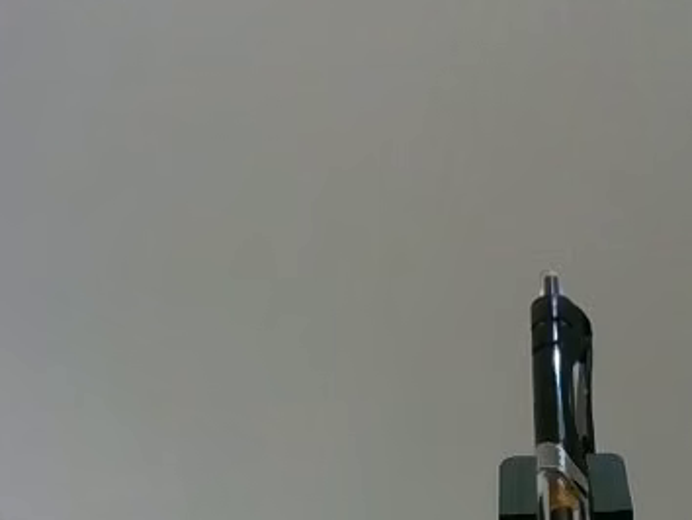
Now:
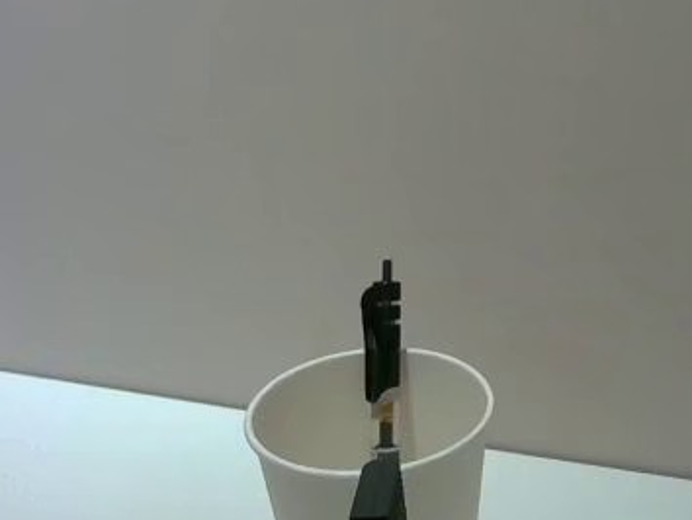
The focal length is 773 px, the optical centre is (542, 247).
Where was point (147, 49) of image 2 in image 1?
[303, 151]
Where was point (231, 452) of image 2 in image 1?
out of view
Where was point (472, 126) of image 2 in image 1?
out of view
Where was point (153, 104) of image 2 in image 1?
[280, 220]
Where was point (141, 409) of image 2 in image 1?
out of view
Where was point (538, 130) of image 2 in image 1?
out of view
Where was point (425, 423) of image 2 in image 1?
out of view
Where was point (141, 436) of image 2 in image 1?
out of view
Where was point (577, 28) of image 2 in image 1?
out of view
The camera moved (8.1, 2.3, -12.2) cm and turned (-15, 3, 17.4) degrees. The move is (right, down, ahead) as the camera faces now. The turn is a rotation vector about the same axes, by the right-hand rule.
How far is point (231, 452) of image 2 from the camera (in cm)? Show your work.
Same point in image 1: out of view, so can't triangulate
Depth by eye ≈ 43.3 cm
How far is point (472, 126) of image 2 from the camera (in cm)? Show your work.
Same point in image 1: out of view, so can't triangulate
Depth by eye ≈ 38.1 cm
